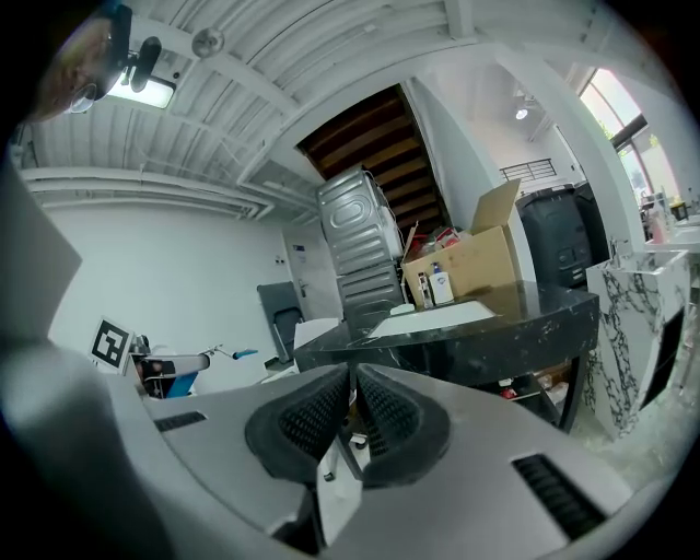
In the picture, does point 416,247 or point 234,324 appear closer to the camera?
point 416,247

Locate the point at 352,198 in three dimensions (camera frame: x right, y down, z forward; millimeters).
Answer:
(2, -671, 1271)

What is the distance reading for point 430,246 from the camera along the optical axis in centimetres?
104.3

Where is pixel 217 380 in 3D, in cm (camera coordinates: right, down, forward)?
(-158.7, 116.8, 144.3)

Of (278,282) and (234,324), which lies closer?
(234,324)

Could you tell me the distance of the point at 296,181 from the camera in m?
2.374

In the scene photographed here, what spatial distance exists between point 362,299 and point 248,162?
2.186 meters

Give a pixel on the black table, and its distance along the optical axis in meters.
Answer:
[469, 329], 0.374 meters

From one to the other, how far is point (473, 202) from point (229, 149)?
2661 millimetres

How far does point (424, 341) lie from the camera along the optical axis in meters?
0.400

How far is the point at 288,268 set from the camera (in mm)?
2820

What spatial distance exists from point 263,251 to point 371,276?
79.95 inches

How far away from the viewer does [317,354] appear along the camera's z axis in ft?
1.864

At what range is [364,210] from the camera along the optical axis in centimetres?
124.1

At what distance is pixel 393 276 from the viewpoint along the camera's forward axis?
46.97 inches

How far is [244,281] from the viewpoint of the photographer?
2081 mm

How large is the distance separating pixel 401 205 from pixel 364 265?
5.523 feet
